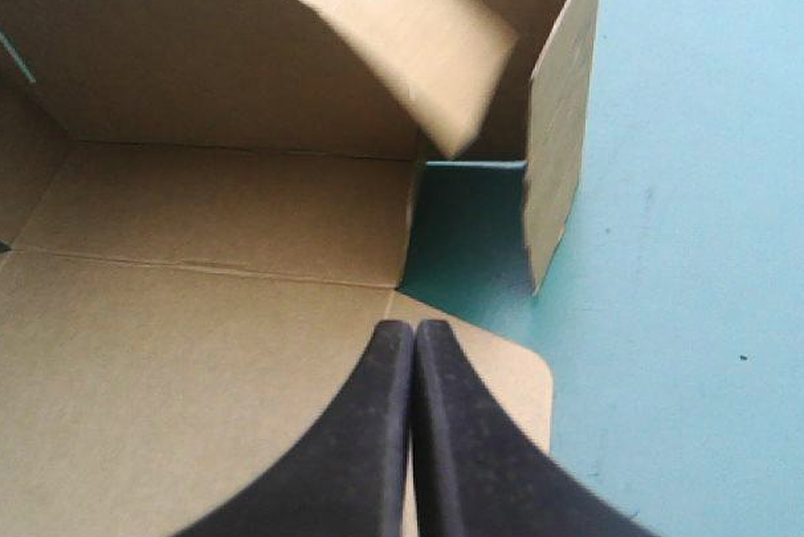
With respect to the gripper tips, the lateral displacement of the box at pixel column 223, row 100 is 11.8 centimetres left.
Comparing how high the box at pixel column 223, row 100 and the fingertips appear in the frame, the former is higher.
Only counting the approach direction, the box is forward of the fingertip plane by 30.9 centimetres.
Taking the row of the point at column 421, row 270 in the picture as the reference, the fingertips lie below it.
